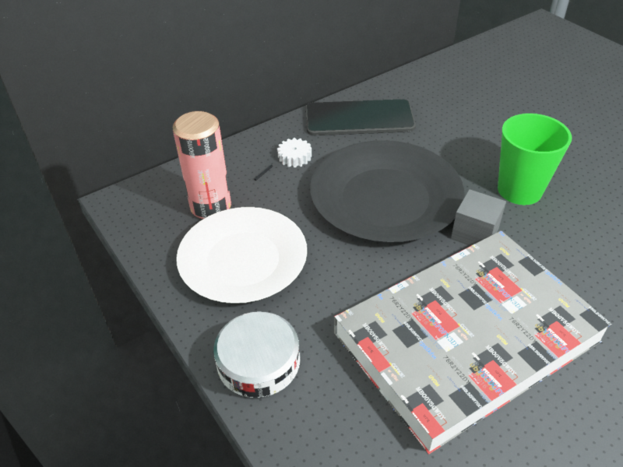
**Question:** distance from camera to the can at (x=257, y=354)?
**Answer:** 23.7 inches

**Question:** The cube at (x=477, y=218) from the can at (x=257, y=354), distance?
**Answer:** 11.9 inches

**Question:** If you stretched a string from the plate at (x=241, y=254) straight to the gear at (x=294, y=152), how long would it be?
**Answer:** 7.6 inches

**Question:** Find the distance between the cube at (x=477, y=218) and the camera.
**Answer:** 28.2 inches

**Question:** Using depth, how far is the surface at (x=489, y=382) from the surface at (x=411, y=178)?
**Answer:** 13.0 inches

**Question:** The gear at (x=294, y=152) or the plate at (x=241, y=254): which one is nearer the camera?
**Answer:** The plate

**Question:** i need the depth for the surface at (x=405, y=94)
**Answer:** 38.6 inches

